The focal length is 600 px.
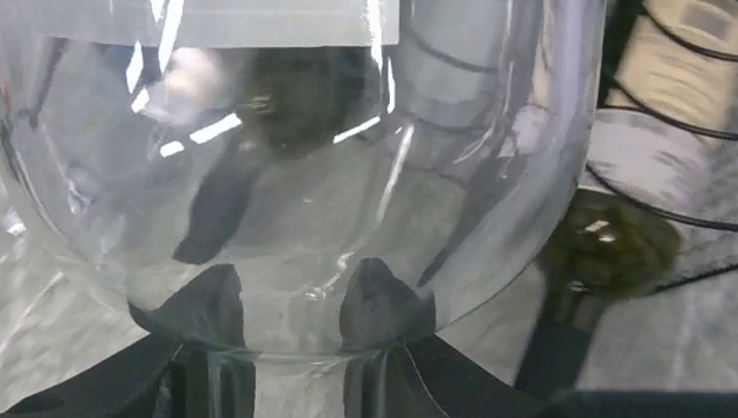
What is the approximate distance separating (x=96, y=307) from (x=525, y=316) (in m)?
0.253

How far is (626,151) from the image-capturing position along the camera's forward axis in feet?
0.963

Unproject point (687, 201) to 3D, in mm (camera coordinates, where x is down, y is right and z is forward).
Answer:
(-3, 149, 293)

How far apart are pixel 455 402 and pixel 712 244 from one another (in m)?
0.349

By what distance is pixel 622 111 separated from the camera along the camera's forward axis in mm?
303

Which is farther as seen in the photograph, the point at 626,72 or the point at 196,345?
the point at 626,72

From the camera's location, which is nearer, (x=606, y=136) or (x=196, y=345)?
(x=196, y=345)

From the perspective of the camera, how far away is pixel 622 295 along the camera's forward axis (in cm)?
30.0

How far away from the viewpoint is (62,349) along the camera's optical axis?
337 mm

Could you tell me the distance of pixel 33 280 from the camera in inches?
13.63

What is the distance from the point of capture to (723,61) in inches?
12.21

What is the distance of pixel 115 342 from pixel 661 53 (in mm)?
334

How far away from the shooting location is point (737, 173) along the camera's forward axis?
0.382 metres

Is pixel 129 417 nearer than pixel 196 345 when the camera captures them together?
Yes

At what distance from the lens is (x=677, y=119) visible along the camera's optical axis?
0.298m

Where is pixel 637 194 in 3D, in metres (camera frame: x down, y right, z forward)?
(-0.006, 0.124, 0.286)

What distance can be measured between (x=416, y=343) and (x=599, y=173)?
21.9 cm
